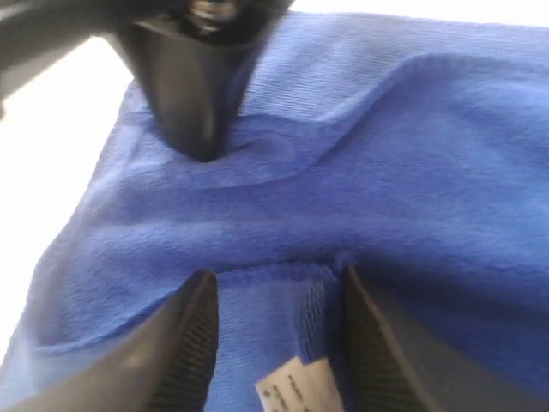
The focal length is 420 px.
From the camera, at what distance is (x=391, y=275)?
124mm

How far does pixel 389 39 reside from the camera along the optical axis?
0.533 ft

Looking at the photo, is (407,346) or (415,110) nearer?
(407,346)

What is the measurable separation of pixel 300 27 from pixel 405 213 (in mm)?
94

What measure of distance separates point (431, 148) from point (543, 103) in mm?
34

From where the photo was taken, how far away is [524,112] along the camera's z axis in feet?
0.429

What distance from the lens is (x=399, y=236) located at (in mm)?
127

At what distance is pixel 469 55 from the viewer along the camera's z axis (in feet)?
0.484

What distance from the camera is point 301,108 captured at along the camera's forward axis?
0.157 m

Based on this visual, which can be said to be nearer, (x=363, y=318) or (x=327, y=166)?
(x=363, y=318)

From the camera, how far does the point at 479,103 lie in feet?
0.457

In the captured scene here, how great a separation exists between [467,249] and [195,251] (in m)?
0.086

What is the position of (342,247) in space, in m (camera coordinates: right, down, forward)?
(0.022, 0.019, 0.132)

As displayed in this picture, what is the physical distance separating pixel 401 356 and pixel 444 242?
1.98 inches

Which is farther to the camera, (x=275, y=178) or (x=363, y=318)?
(x=275, y=178)

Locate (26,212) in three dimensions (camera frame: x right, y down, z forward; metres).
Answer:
(-0.141, 0.015, 0.244)

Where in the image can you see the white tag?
[298, 388]

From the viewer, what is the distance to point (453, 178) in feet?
0.437
